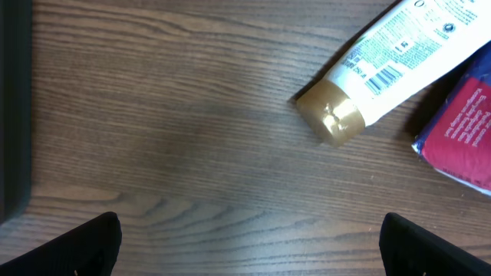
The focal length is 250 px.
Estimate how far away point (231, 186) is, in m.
0.229
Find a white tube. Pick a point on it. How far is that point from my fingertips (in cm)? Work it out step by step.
Where the fingertips would meet: pixel (243, 227), depth ≈ 9.5 cm
White tube: pixel (383, 64), depth ≈ 17.0 cm
Forward = object depth − fingertip depth = 17.0 − 9.5 = 7.5 cm
Right of the fingertips ≈ 9.6 cm
Down from the fingertips ≈ -8.5 cm
Distance = √(forward² + right² + down²) = √(7.5² + 9.6² + (-8.5)²) = 14.9 cm
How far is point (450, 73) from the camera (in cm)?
20.6
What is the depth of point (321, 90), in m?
0.175
